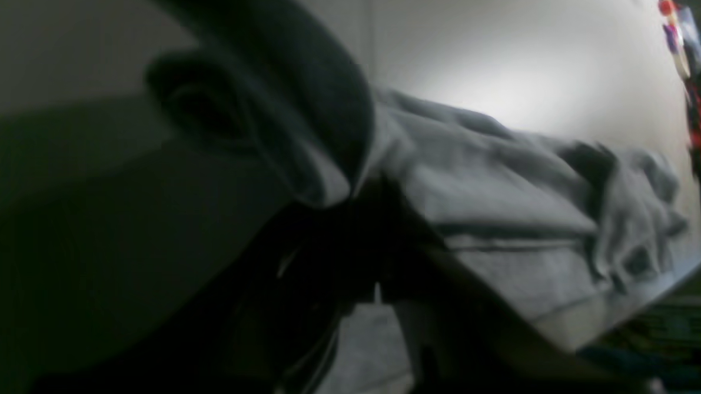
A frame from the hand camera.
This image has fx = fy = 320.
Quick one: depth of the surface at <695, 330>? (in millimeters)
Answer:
777 mm
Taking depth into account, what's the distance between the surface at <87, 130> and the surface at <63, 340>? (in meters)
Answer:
0.076 m
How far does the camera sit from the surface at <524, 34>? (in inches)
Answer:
12.4 in
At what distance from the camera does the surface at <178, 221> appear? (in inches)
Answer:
5.2 in
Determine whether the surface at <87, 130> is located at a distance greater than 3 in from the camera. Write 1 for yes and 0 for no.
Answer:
1
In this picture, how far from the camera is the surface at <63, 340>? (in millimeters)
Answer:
109 mm
